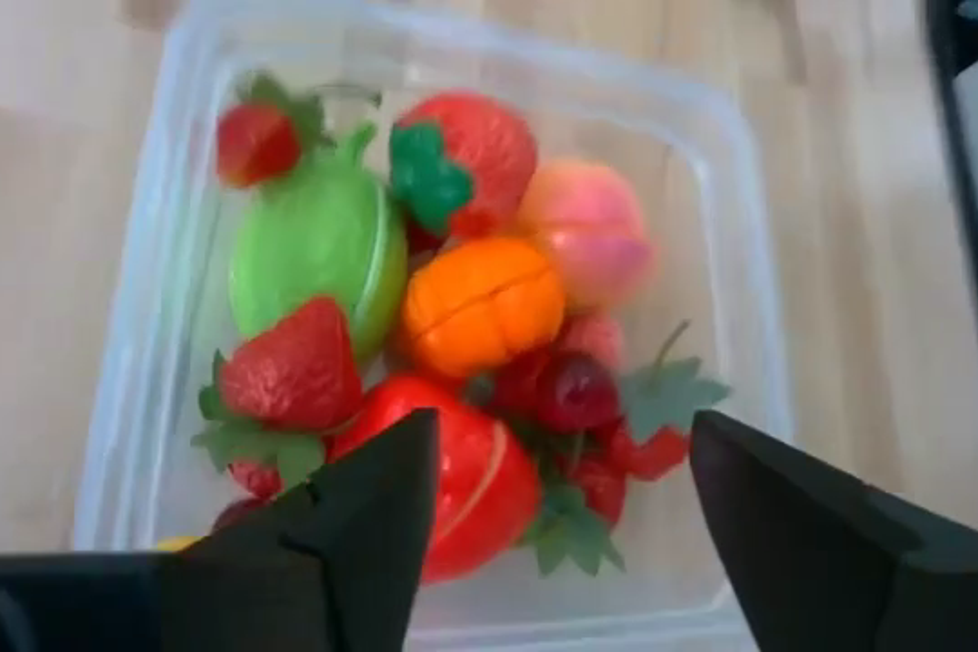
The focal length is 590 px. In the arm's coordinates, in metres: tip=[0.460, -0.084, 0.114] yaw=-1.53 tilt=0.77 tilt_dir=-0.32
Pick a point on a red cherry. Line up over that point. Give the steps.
Red cherry: pixel (578, 404)
Where the gripper would land: (496, 466)
Gap right in the image ≈ 0.027 m
Gap up in the image ≈ 0.019 m
Image right, in the arm's axes = (cos(yaw), sin(yaw)) = (cos(-1.53), sin(-1.53)) = (0.041, -0.999)
Image up, in the arm's axes = (-sin(yaw), cos(yaw)) = (0.999, 0.041)
Move = gap right × image right + gap up × image up = 0.027 × (0.041, -0.999) + 0.019 × (0.999, 0.041) = (0.020, -0.026) m
New position = tip + move = (0.460, -0.084) + (0.020, -0.026) = (0.480, -0.110) m
Distance to move = √(0.020² + (-0.026)²) = 0.033 m
Already lined up (within 0.02 m)? 0.033 ≥ 0.02, so no
